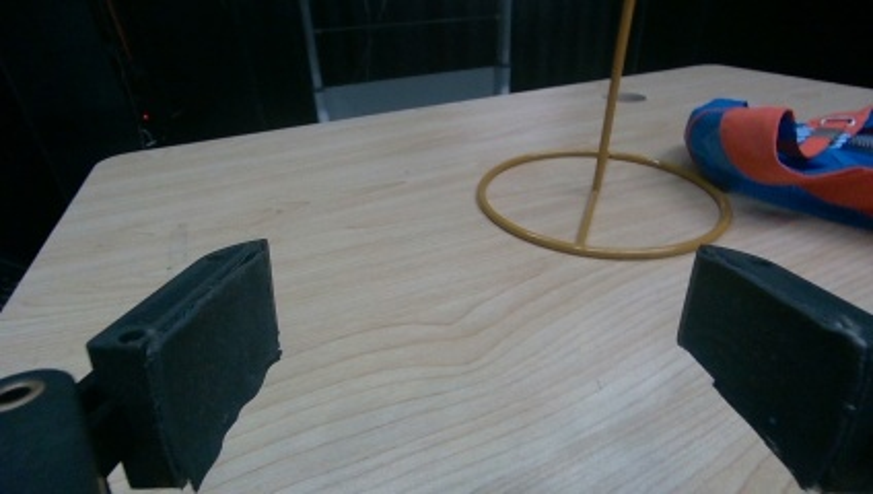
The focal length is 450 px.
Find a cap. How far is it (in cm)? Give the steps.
Location: (781, 155)
Endpoints: (776, 205), (782, 108)
Size in pixels = sqrt((782 - 776)^2 + (205 - 108)^2) = 97 px
Physical size ≈ 6.2 cm
Depth = focal length * physical size / size in pixels = 450 * 6.2 / 97 = 28.8 cm
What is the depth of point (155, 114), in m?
1.669
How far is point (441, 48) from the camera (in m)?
1.798
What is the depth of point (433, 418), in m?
0.159
